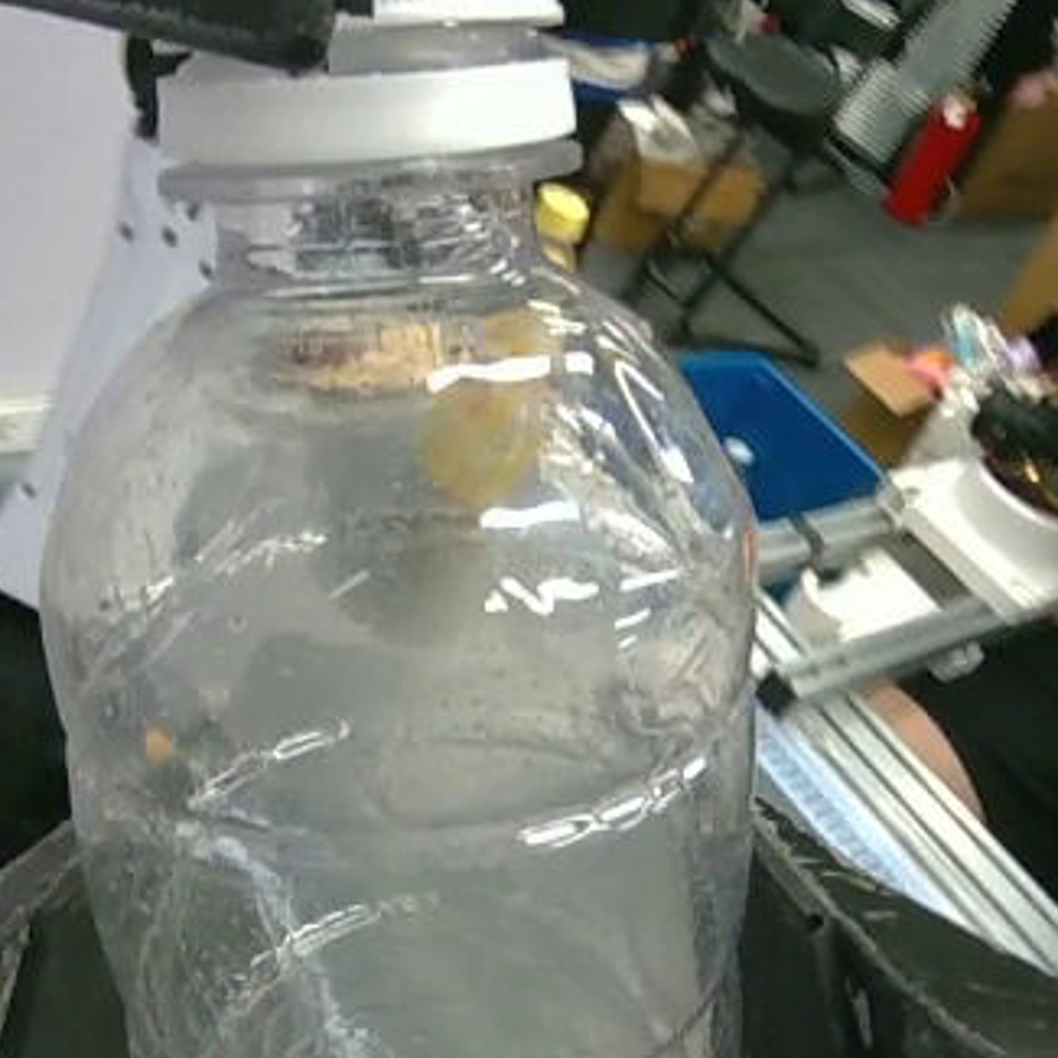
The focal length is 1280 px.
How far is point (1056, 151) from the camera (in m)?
4.030
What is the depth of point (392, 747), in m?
0.090
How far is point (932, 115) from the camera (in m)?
3.800
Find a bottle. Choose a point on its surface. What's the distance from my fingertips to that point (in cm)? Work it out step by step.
Where the fingertips would meet: at (438, 776), depth ≈ 14.9 cm
Bottle: at (428, 808), depth ≈ 9.0 cm
Forward = object depth - fingertip depth = 9.0 - 14.9 = -5.9 cm
Right of the fingertips ≈ 0.0 cm
Down from the fingertips ≈ -0.5 cm
Straight-line distance = √(forward² + right² + down²) = √((-5.9)² + 0.0² + (-0.5)²) = 5.9 cm
